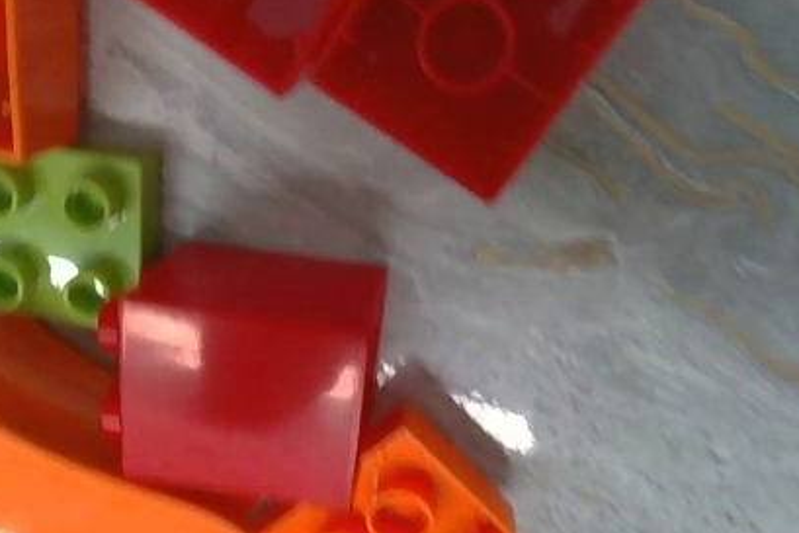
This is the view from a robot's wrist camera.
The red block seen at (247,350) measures 4 cm across.
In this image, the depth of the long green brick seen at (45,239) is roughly 13 cm.
